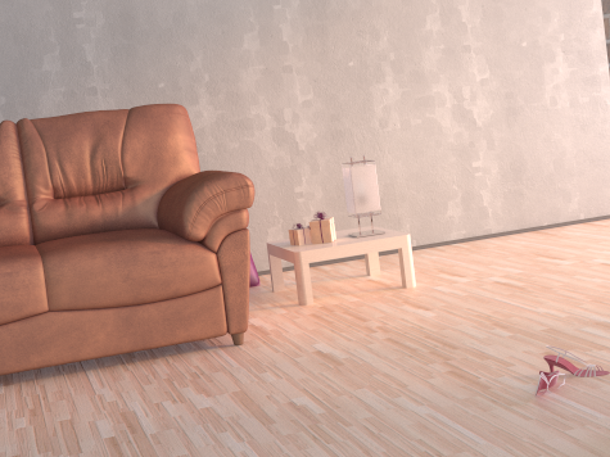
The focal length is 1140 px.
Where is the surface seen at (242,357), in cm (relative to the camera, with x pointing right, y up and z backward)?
(-23, -46, -414)

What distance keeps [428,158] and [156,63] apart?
161 cm

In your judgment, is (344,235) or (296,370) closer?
(296,370)

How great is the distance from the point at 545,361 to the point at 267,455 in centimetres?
104

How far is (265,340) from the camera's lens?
4.38 meters

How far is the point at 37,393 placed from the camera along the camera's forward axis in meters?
3.96

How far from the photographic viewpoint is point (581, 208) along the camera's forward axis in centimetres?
664

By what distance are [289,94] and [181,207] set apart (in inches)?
76.7

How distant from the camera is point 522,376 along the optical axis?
134 inches

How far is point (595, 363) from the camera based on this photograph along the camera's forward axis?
3444 millimetres

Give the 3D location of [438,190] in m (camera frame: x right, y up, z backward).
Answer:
(0.75, 0.21, -6.39)

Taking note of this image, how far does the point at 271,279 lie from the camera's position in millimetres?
5515

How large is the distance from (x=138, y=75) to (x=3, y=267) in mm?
2035

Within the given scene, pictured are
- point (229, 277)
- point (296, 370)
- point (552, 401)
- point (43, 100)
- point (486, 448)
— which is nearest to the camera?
point (486, 448)

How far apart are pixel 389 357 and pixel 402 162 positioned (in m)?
2.60

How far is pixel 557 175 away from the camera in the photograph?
658 centimetres

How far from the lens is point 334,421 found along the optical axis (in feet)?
10.4

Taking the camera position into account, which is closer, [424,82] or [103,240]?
[103,240]

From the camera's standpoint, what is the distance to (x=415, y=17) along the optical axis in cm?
628

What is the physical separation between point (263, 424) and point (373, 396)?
357 mm

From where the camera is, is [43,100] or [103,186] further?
[43,100]

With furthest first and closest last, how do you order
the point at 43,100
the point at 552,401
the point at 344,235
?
the point at 43,100 > the point at 344,235 > the point at 552,401

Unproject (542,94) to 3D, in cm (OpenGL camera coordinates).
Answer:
(137, 77, -652)
